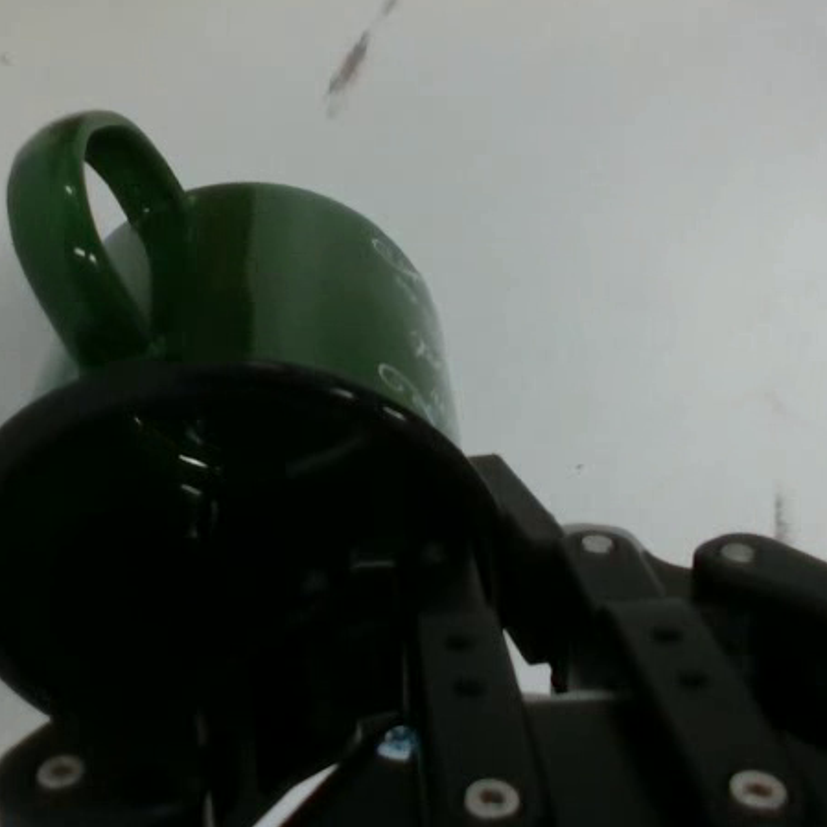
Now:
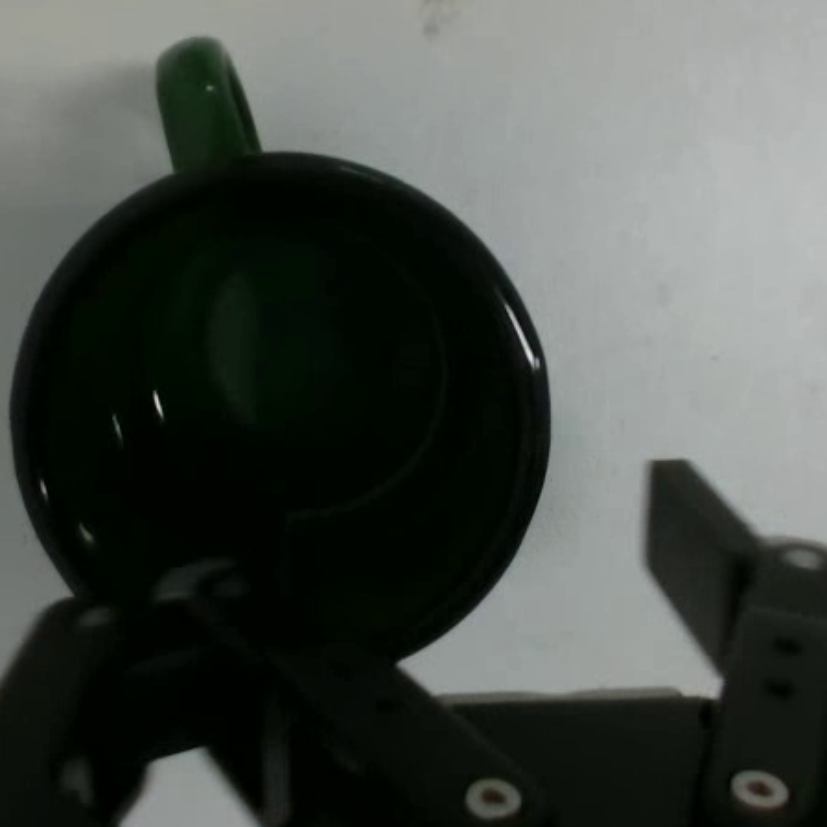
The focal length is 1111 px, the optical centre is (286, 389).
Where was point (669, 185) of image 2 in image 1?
[501, 210]
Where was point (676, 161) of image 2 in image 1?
[505, 194]
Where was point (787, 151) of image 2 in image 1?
[581, 184]
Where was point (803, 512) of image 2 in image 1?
[618, 441]
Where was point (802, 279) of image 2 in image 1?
[600, 272]
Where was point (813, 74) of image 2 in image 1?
[594, 130]
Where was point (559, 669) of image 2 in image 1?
hidden
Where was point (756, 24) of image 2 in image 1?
[552, 99]
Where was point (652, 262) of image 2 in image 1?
[494, 265]
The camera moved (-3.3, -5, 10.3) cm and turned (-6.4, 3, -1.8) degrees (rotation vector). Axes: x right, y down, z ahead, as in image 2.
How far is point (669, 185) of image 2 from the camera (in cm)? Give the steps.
Same point in image 1: (501, 210)
Lens distortion: small
Without the rotation = (501, 210) rotated by (6.4, -3, 1.8) degrees = (453, 88)
Parallax in x = 453 − 669 = -216 px
Pixels from centre = 453 − 286 = 167 px
Depth = (focal length × move right − pixels from centre × move ahead) / parallax = (1111 × (-3.3) − 167 × 10.3) / (-216) = (-3666.3 − 1720.1) / (-216) = -5386.4 / (-216) = 24.9 cm
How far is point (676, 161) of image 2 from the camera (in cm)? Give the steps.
Same point in image 1: (505, 194)
Lens distortion: small
Without the rotation = (505, 194) rotated by (6.4, -3, 1.8) degrees = (458, 72)
Parallax in x = 458 − 676 = -218 px
Pixels from centre = 458 − 286 = 172 px
Depth = (focal length × move right − pixels from centre × move ahead) / parallax = (1111 × (-3.3) − 172 × 10.3) / (-218) = (-3666.3 − 1771.6) / (-218) = -5437.9 / (-218) = 24.9 cm
